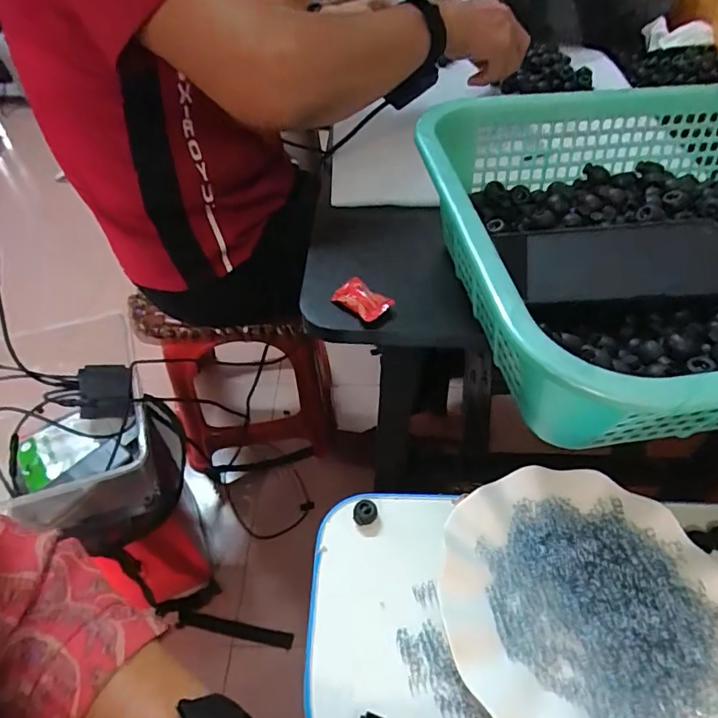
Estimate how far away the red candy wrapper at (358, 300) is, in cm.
38.8
